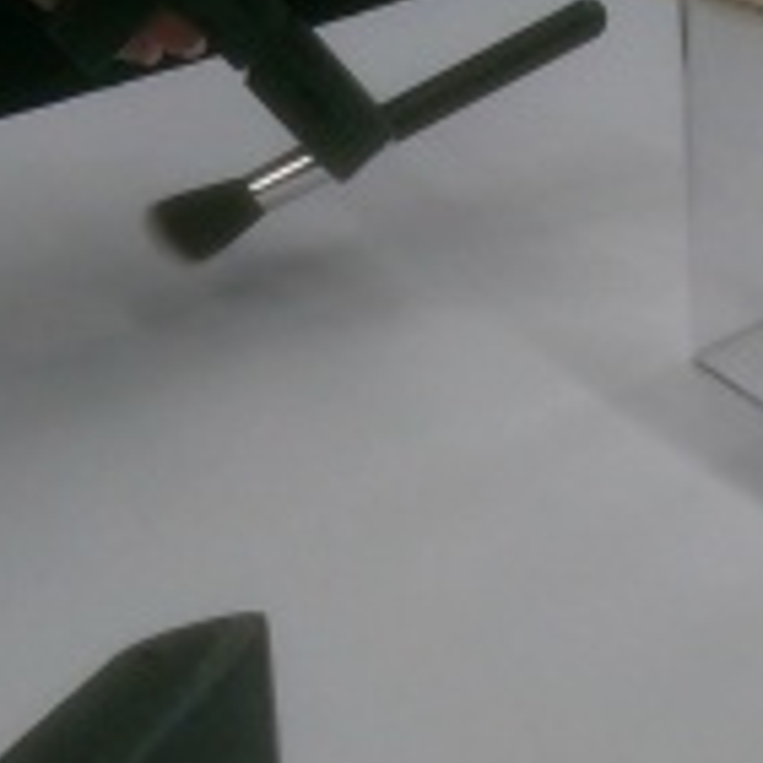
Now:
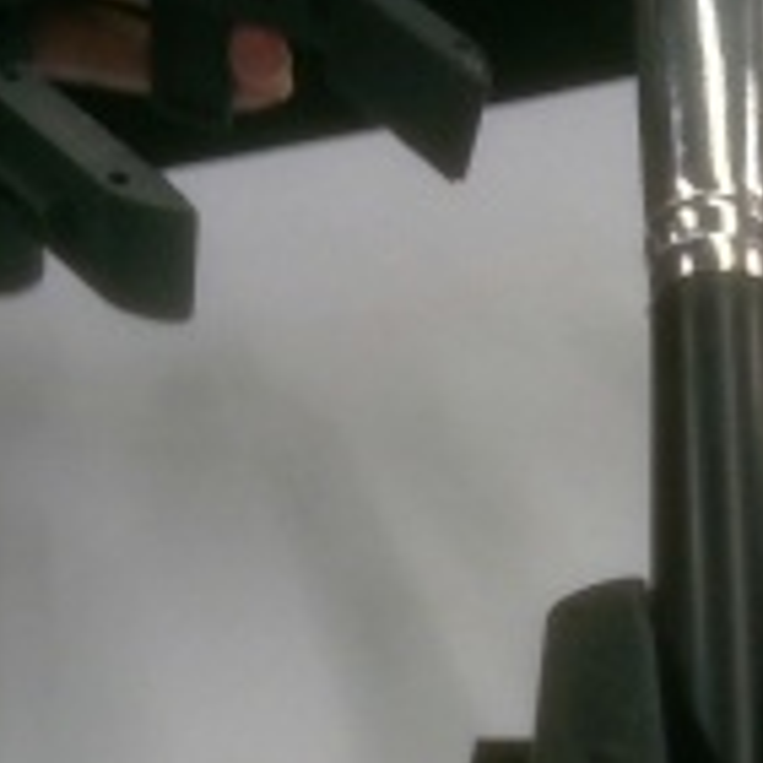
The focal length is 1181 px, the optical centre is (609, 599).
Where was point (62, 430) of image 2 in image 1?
out of view
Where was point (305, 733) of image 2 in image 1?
[77, 640]
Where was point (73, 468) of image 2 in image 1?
out of view
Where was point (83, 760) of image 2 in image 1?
out of view
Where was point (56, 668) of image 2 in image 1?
out of view
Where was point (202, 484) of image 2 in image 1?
out of view
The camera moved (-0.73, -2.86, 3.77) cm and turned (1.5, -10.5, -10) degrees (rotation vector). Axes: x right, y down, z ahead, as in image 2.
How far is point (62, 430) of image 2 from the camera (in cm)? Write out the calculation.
Match in image 1: out of view, so can't triangulate
Estimated depth ≈ 35.0 cm
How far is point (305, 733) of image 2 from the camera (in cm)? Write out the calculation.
Match in image 1: (77, 640)
Lens distortion: small
With the camera's turn undone = (77, 640) rotated by (-1.5, 10.5, 10) degrees = (317, 598)
Parallax in y = 598 − 733 = -135 px
Pixels from centre = 598 − 599 = -1 px
Depth = (focal length × move down − pixels from centre × move ahead) / parallax = (1181 × (-2.86) − (-1) × 3.77) / (-135) = (-3377.66 − (-3.77)) / (-135) = -3373.89 / (-135) = 25.0 cm
